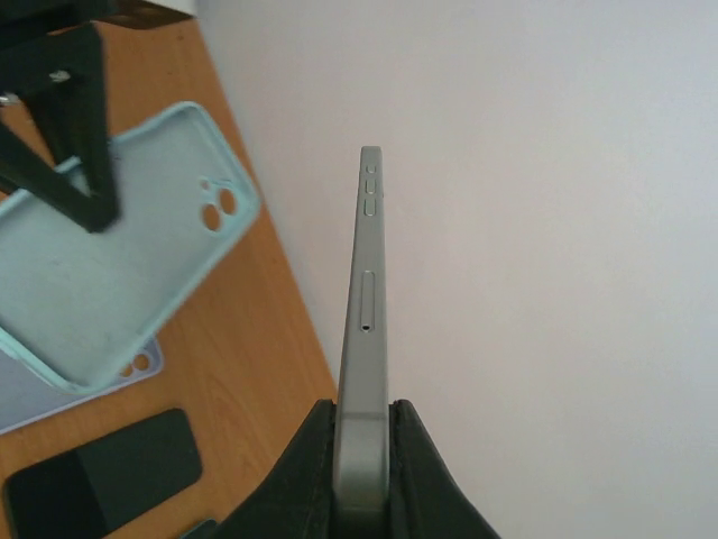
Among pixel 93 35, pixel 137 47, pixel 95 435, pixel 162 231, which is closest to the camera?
pixel 93 35

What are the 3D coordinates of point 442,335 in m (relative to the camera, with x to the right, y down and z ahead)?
(0.107, 0.086, 0.561)

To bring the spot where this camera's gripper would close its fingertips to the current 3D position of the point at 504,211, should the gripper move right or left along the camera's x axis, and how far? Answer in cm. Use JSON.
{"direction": "right", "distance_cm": 16.6}

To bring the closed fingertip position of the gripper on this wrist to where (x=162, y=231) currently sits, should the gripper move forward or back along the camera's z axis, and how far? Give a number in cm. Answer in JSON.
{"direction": "forward", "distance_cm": 11.9}

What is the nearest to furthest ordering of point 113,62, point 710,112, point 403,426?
point 403,426, point 710,112, point 113,62

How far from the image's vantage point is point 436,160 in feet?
1.748

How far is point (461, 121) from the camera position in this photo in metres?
0.513

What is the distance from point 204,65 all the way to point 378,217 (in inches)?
25.30

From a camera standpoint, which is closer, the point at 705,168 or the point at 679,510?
the point at 705,168

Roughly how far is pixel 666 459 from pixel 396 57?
0.548 m

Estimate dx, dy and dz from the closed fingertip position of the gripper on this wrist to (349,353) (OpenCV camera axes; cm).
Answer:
(-0.3, -1.5, -0.5)

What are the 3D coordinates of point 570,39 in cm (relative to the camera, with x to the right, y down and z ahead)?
(21.9, -23.5, 45.0)

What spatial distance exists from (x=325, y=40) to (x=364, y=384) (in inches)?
23.44

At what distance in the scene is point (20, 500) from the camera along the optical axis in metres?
0.304

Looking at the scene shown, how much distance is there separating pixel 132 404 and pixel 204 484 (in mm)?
106

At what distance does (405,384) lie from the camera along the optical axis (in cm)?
59.6

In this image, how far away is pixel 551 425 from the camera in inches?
20.23

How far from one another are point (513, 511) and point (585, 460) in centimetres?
11.8

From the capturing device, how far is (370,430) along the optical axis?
7.6 cm

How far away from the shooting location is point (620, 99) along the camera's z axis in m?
0.436

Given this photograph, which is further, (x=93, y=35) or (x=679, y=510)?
(x=679, y=510)

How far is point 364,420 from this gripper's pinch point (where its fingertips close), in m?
0.019

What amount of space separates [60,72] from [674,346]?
0.541 m

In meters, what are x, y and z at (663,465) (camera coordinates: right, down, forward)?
(0.327, 0.212, 0.465)

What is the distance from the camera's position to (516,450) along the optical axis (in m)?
0.538

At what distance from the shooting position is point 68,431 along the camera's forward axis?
0.346 meters

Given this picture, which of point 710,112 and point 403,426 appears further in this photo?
point 710,112
